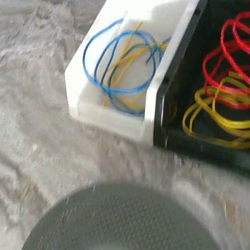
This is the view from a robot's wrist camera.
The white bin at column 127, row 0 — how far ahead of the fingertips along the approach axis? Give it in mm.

332

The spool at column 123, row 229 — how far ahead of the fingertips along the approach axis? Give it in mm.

107

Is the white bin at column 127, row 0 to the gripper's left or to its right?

right

